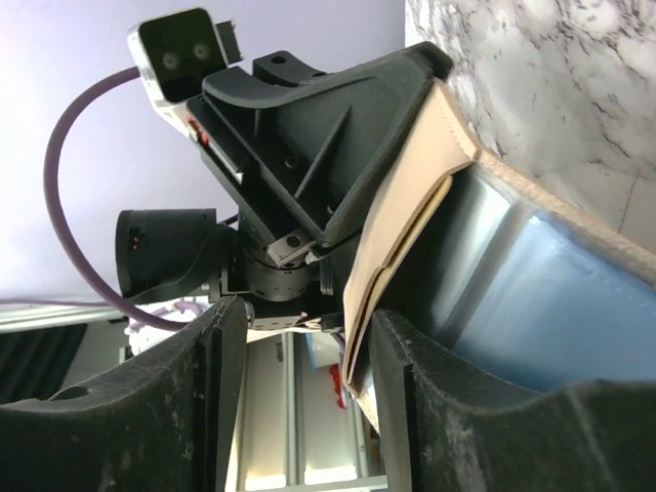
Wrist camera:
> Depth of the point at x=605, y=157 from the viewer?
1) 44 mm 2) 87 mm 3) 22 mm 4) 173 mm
4
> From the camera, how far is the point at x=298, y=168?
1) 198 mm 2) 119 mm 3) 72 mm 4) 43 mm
1
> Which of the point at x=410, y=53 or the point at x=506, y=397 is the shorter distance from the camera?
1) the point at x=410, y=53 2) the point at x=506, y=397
2
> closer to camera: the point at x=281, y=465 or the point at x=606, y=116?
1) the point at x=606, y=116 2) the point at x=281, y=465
1
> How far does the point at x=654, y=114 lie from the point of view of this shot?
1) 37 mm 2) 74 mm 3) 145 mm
3
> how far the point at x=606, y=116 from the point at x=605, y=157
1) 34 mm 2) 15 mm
2
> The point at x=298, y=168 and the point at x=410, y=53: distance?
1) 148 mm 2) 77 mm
2
